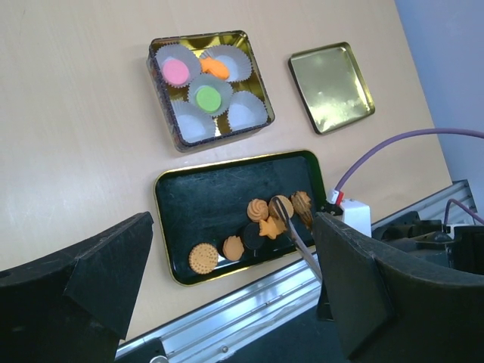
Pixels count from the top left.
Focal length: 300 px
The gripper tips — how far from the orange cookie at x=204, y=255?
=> 34.2 cm
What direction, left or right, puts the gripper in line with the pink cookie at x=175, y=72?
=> Left
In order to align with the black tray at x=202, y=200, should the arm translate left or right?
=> Left
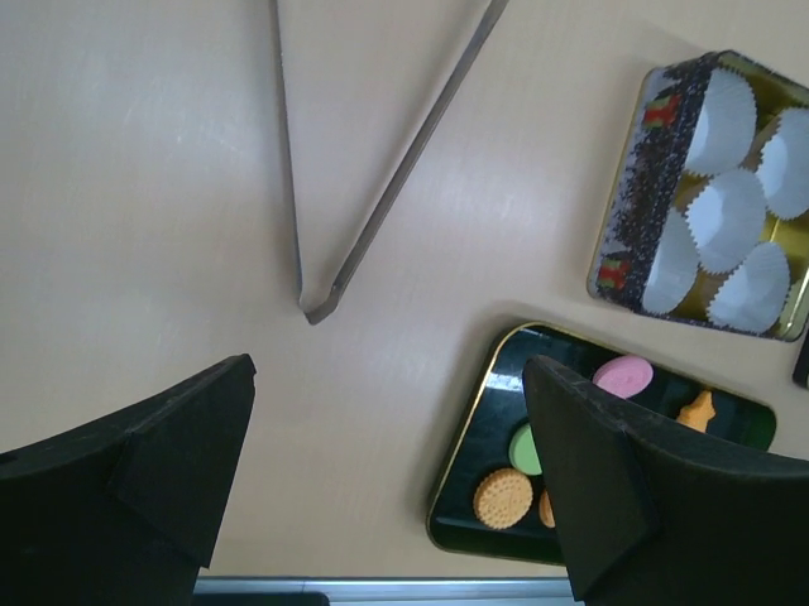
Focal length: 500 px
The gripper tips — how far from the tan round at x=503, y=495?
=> 26.4 cm
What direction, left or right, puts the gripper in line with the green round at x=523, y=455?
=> Right
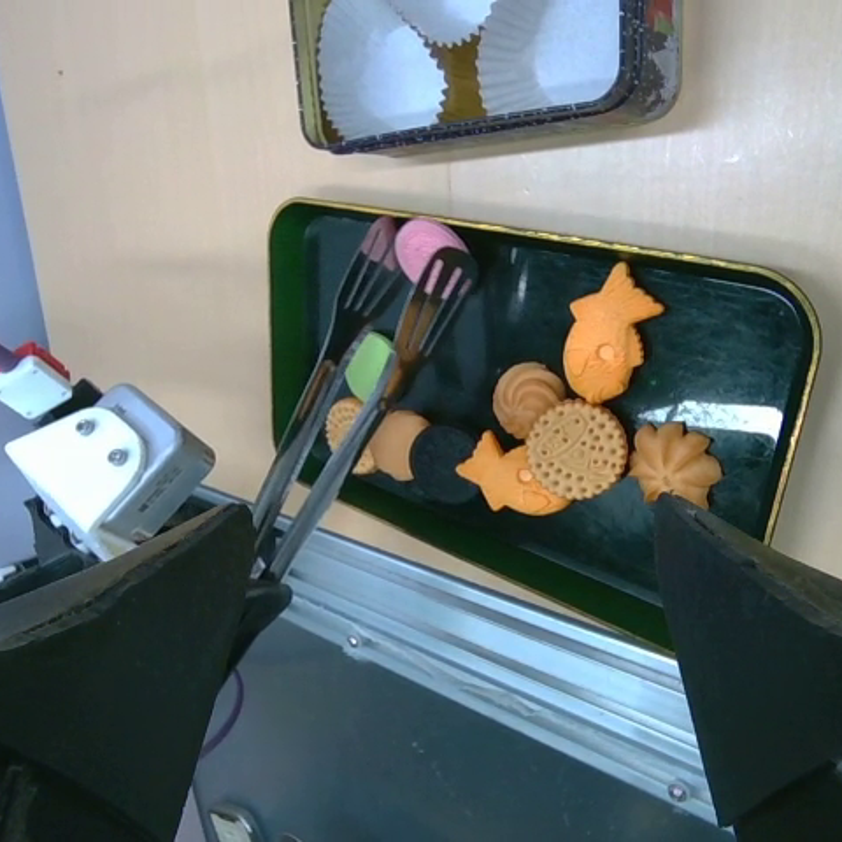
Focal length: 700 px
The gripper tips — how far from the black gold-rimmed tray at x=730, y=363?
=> 19.2 cm
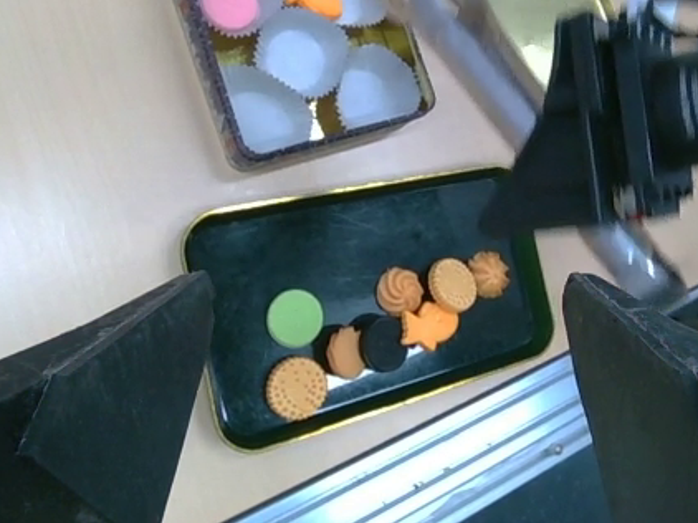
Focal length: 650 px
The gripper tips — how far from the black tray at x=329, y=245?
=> 39.2 cm
